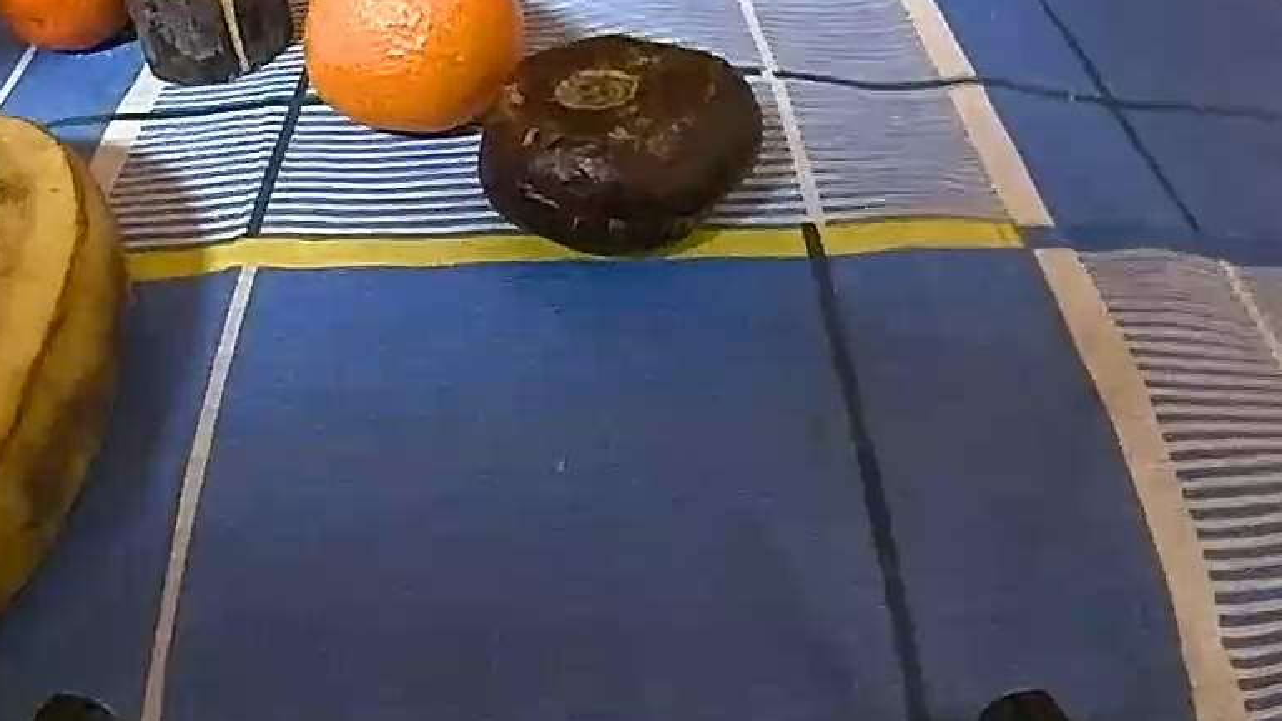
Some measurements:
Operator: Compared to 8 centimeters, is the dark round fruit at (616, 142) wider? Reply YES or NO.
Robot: NO
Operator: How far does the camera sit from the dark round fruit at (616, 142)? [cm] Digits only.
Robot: 14.7
